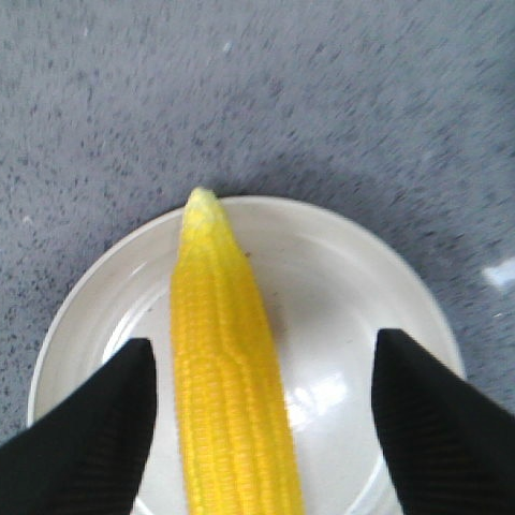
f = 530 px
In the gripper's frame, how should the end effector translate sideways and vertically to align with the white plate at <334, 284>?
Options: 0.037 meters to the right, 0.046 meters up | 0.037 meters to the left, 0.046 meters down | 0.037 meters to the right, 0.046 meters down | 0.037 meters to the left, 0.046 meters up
0.037 meters to the right, 0.046 meters down
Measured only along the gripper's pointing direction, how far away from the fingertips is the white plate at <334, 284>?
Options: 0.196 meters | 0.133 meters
0.133 meters
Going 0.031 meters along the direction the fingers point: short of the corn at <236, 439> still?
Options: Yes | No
Yes
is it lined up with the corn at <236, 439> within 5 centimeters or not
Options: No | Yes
No
